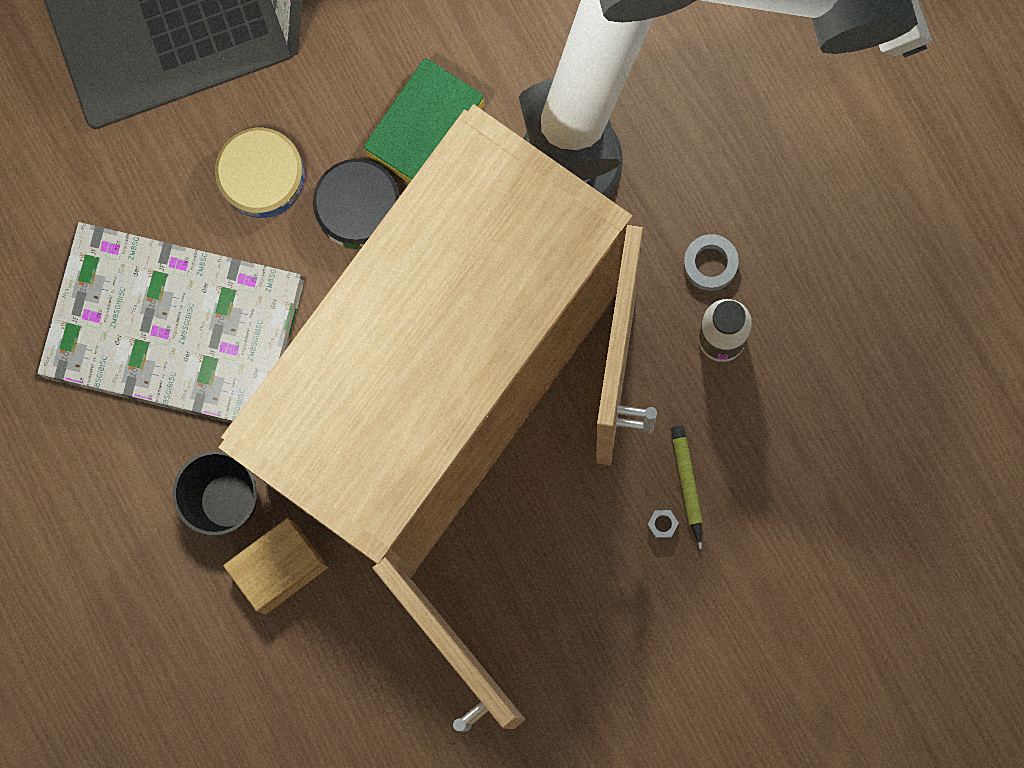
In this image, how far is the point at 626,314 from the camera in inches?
81.65

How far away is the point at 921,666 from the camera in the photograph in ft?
7.643

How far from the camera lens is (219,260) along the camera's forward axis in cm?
237.4

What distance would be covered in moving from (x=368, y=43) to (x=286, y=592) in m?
0.553

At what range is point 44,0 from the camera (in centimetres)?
243.9

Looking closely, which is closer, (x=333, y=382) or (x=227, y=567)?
(x=333, y=382)

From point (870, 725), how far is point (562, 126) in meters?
0.646

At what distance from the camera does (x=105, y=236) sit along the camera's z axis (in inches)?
93.73

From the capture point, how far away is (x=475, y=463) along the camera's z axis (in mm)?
2354

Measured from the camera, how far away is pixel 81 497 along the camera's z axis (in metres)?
2.378

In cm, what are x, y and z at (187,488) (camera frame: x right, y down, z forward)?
(-30.8, 9.9, 232.2)

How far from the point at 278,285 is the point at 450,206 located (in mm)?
331

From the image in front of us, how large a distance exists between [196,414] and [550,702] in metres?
0.442

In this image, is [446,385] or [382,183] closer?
[446,385]

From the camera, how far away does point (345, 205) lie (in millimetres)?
2375

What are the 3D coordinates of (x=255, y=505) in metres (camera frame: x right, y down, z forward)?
(-0.244, 0.116, 2.326)

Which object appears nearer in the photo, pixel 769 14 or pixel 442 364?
pixel 442 364
